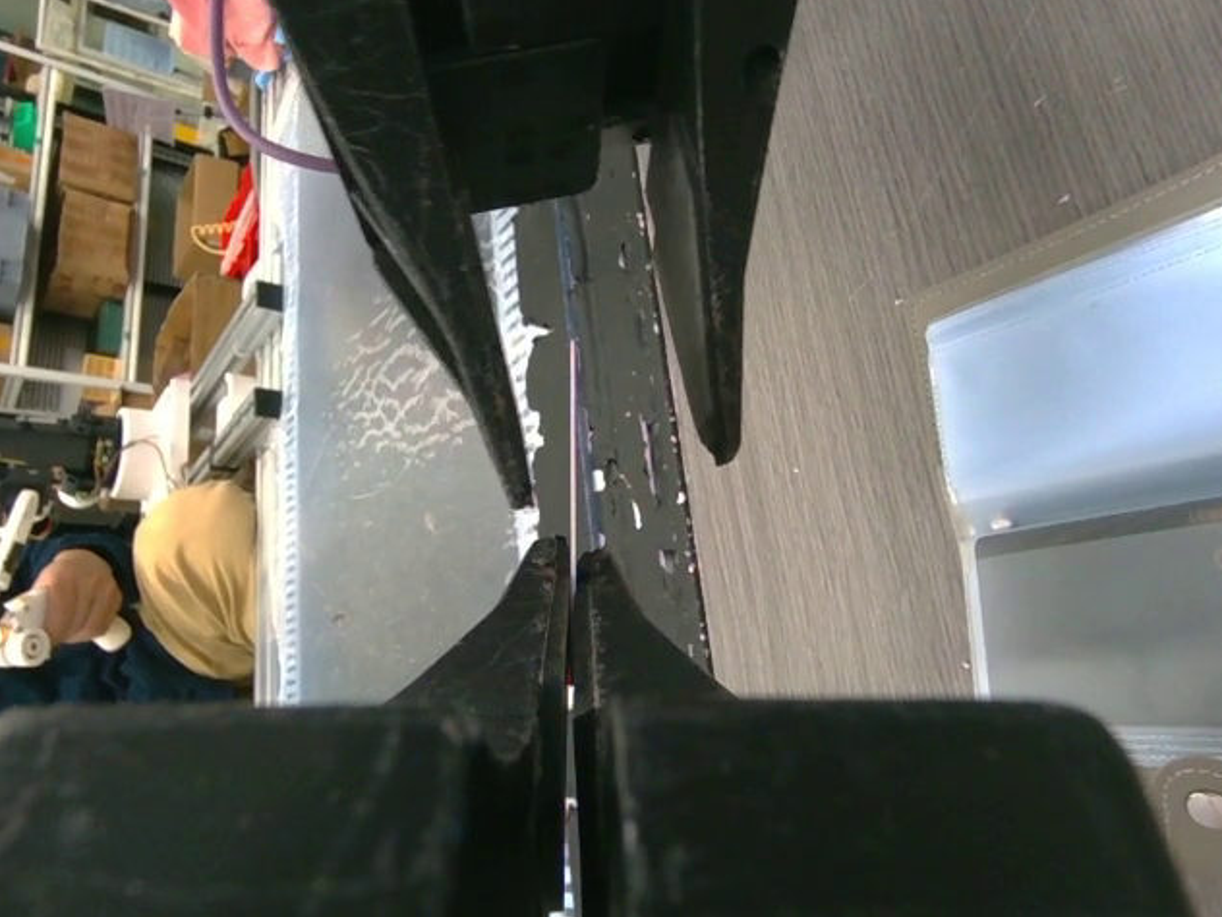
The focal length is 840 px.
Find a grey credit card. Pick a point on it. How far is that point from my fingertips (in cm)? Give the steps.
Where the fingertips would meet: at (574, 569), depth ≈ 14.9 cm
Grey credit card: at (1178, 616), depth ≈ 20.3 cm
Forward = object depth - fingertip depth = 20.3 - 14.9 = 5.4 cm
Right of the fingertips ≈ 14.7 cm
Down from the fingertips ≈ 1.8 cm
Total distance = √(forward² + right² + down²) = √(5.4² + 14.7² + 1.8²) = 15.8 cm
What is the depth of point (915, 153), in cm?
29.0
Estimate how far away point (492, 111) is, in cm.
17.6
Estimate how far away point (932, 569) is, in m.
0.270
